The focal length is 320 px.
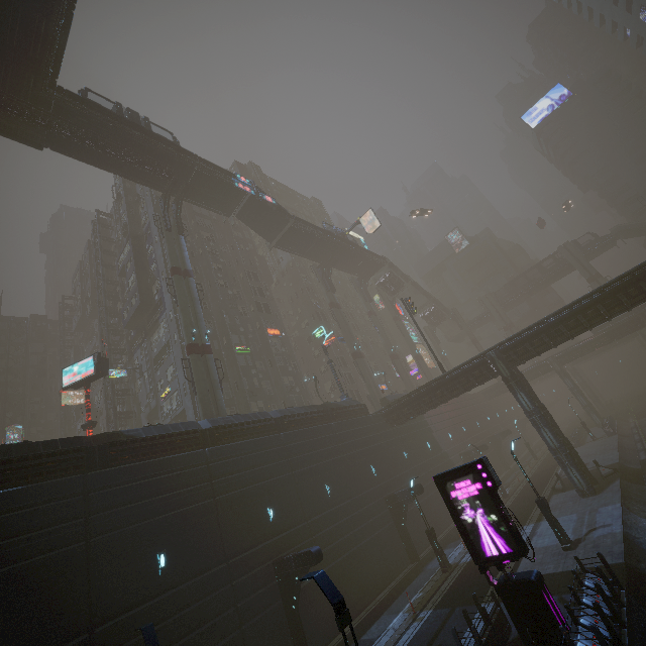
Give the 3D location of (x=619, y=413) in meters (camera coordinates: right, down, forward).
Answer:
(53.66, 16.36, 58.50)

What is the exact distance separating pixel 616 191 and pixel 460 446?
69.5 meters

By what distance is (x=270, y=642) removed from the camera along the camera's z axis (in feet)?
53.8

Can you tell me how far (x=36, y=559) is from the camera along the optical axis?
41.5 feet

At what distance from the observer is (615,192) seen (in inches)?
2758

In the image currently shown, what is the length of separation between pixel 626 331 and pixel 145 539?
208 ft

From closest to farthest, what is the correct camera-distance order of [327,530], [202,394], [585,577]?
[585,577], [327,530], [202,394]

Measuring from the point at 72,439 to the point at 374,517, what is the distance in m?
21.4

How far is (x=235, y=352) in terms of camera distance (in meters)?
38.2

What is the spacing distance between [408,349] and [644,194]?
49892 millimetres

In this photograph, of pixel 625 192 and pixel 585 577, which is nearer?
pixel 585 577

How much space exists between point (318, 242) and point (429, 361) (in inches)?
1820

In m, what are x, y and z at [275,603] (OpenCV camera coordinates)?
(-2.61, 15.23, 17.56)

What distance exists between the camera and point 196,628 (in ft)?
48.6

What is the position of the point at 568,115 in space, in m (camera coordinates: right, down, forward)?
(58.35, -49.25, 76.69)

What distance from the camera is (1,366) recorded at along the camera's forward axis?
6325 cm

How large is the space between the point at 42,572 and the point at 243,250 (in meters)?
45.1

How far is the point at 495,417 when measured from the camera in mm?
58281

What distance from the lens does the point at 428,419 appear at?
4059 cm

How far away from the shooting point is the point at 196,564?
1617 centimetres

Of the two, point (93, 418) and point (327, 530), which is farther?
point (93, 418)

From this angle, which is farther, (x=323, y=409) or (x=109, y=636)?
(x=323, y=409)

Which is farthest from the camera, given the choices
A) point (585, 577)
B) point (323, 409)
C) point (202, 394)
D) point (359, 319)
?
point (359, 319)
